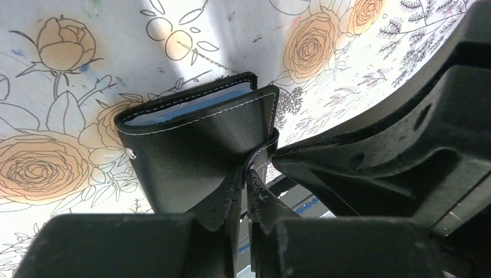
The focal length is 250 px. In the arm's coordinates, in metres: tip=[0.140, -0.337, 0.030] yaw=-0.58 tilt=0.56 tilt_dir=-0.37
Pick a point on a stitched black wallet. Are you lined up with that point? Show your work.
Stitched black wallet: pixel (191, 133)
Going straight down, the gripper lands at: (226, 151)
Offset right in the picture ≈ -0.024 m
Offset up in the picture ≈ 0.039 m
Picture right, in the arm's axes = (cos(yaw), sin(yaw)) = (cos(-0.58), sin(-0.58)) = (0.836, -0.548)
Picture up, in the arm's axes = (-sin(yaw), cos(yaw)) = (0.548, 0.836)
Move = offset right × picture right + offset up × picture up = -0.024 × (0.836, -0.548) + 0.039 × (0.548, 0.836) = (0.001, 0.046) m
Goal = tip + move = (0.140, -0.337) + (0.001, 0.046) = (0.141, -0.291) m
Length of the move = √(0.001² + 0.046²) = 0.046 m
Lined up (within 0.02 m)? 0.046 ≥ 0.02, so no
